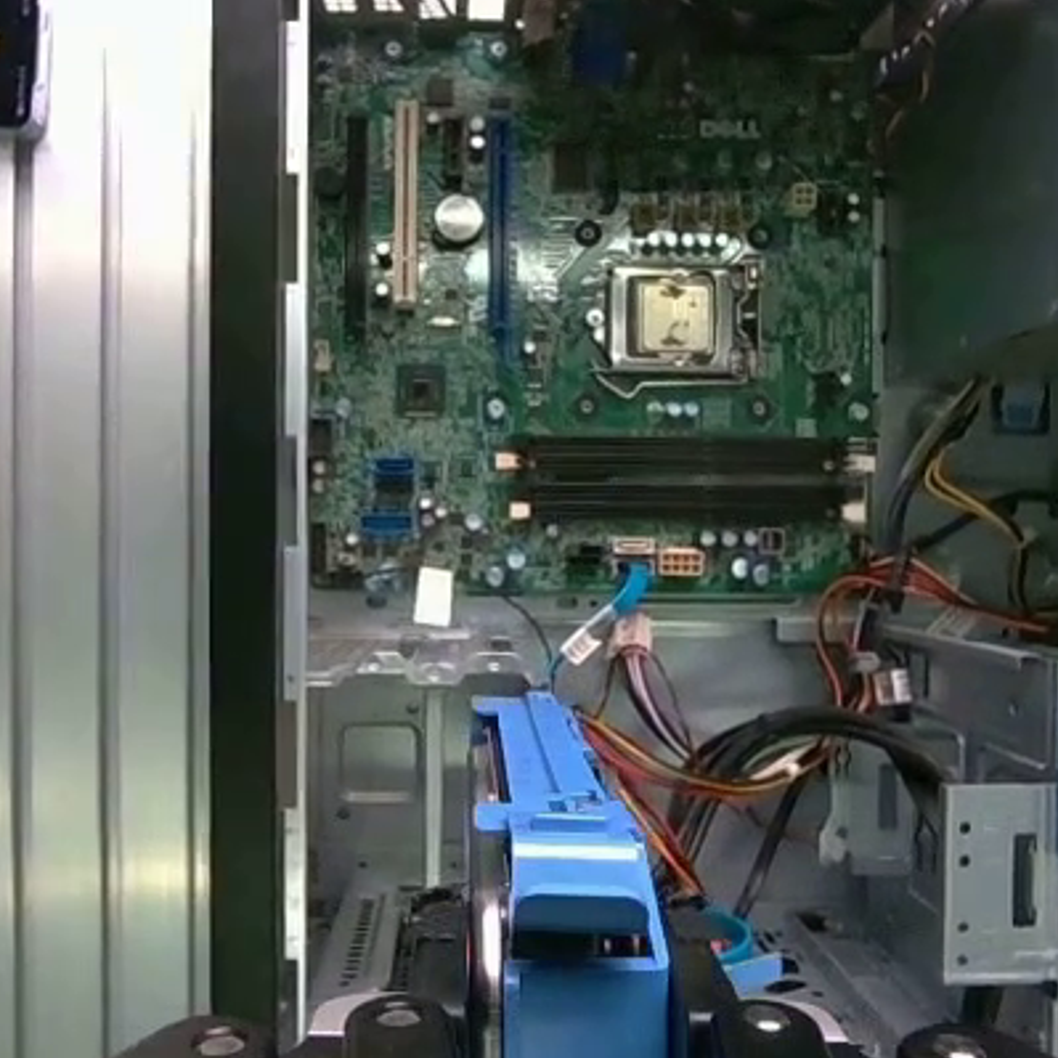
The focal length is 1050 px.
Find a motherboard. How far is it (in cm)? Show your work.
Location: (592, 277)
Opposite edges: (589, 589), (595, 48)
Size in pixels = sqrt((595 - 589)**2 + (589 - 48)**2) = 541 px
Real size ~ 23.5 cm
Depth = focal length * real size / size in pixels = 1050 * 23.5 / 541 = 45.6 cm
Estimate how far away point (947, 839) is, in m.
0.315
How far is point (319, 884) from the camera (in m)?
0.473
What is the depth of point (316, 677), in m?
0.319
